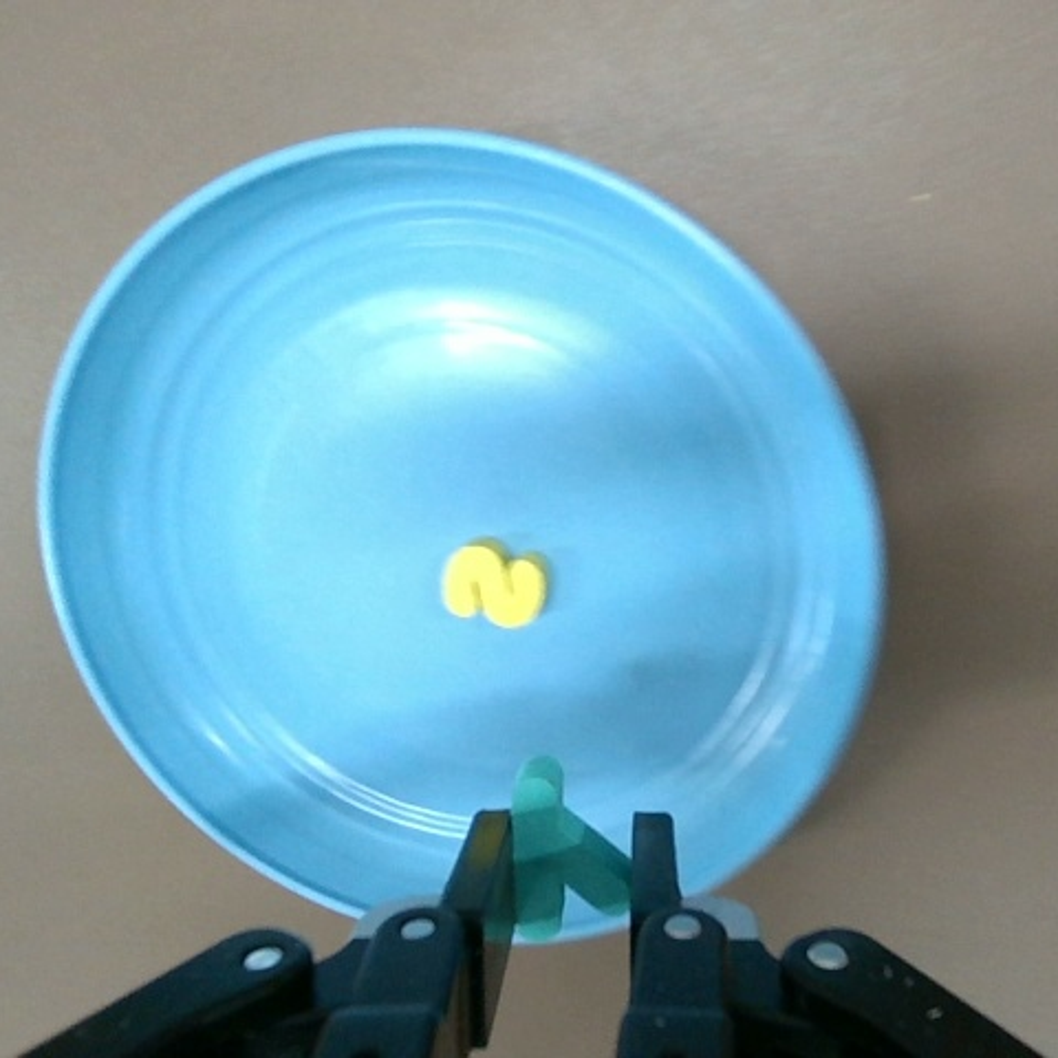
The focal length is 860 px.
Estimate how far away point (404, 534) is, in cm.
21.3
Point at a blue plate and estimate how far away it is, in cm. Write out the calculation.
Position in the image: (197, 331)
Opposite edges: (42, 545), (871, 490)
Size in the image = √((871 - 42)² + (545 - 490)²) = 831 px
Real size ≈ 19.2 cm
Depth = focal length × real size / size in the image = 860 × 19.2 / 831 = 19.9 cm
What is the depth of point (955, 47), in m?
0.177
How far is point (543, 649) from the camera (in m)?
0.218
